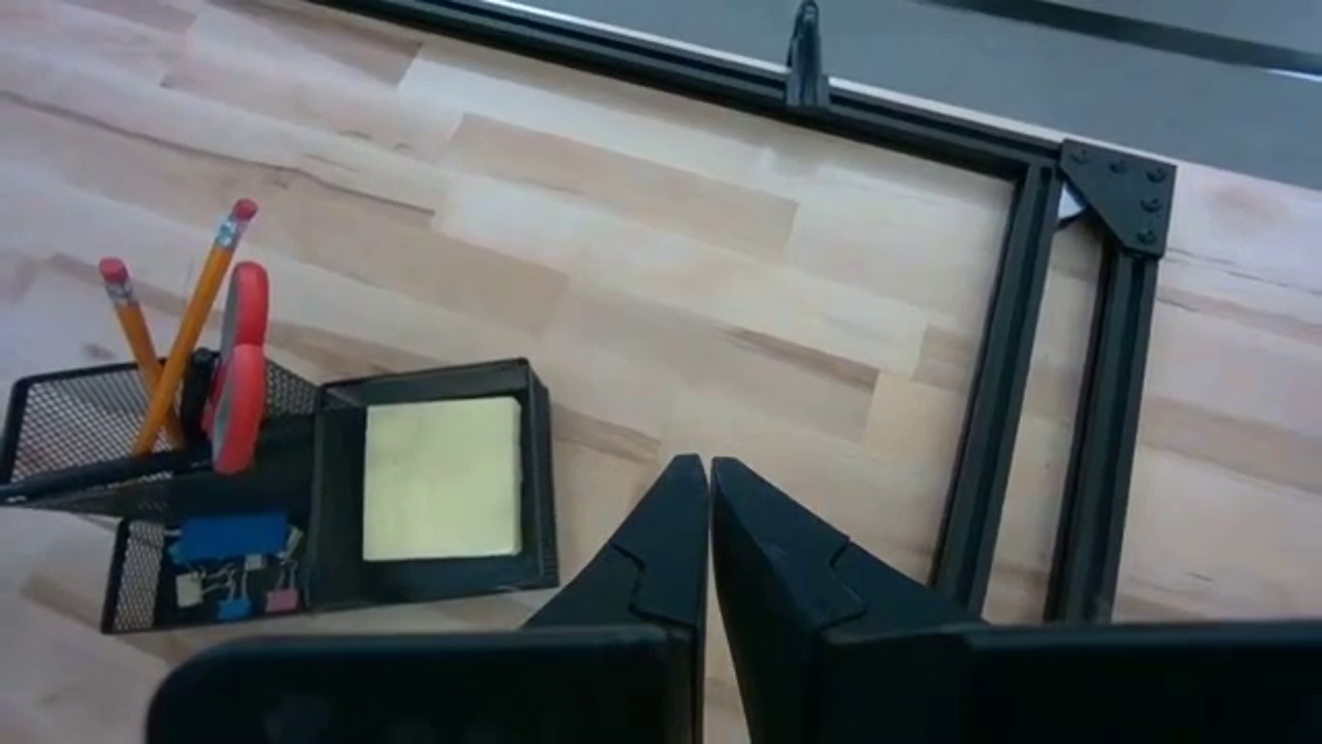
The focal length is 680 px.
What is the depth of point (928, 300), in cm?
38.2
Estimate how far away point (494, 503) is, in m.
0.336
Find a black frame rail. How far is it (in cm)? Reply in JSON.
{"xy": [1122, 184], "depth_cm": 37.5}
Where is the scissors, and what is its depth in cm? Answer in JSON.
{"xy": [236, 404], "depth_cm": 23.4}
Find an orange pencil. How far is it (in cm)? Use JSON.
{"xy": [145, 432], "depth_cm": 29.3}
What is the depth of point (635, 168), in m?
0.420
